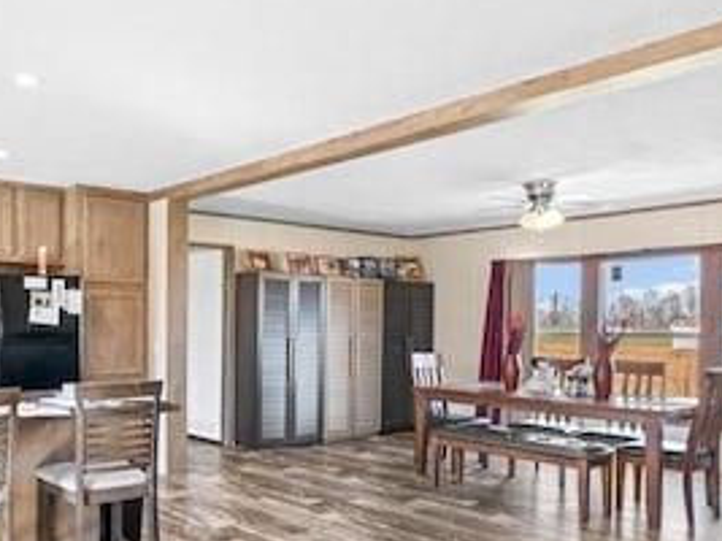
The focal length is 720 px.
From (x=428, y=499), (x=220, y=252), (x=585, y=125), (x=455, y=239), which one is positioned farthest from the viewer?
(x=455, y=239)

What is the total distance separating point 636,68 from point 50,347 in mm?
4053

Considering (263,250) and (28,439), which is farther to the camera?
(263,250)

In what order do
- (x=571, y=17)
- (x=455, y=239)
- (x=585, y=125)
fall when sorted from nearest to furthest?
(x=571, y=17) < (x=585, y=125) < (x=455, y=239)

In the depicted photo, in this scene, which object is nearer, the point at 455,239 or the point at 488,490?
the point at 488,490

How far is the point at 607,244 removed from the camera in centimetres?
732

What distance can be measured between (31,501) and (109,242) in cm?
298

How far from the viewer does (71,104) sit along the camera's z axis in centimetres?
349

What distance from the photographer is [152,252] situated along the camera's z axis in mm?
5838

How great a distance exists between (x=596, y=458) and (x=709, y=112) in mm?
2162

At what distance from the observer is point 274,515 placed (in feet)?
14.9

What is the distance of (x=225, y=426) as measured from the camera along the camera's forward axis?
7070mm

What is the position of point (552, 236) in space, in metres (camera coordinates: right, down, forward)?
(1.84, -0.30, 7.66)

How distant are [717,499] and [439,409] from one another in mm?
2932

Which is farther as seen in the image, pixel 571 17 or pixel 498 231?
pixel 498 231

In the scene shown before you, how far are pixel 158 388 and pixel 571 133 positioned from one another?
112 inches

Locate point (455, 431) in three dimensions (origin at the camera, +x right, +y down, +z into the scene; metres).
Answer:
(0.70, 1.30, 5.80)

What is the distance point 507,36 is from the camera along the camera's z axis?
2922 millimetres

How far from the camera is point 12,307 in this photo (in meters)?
4.78

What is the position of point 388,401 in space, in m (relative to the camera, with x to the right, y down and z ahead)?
(0.25, 1.50, 8.12)

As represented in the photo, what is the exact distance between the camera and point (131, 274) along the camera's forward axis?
18.6ft

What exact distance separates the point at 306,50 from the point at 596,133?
2133 mm

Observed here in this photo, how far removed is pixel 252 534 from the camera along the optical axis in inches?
162
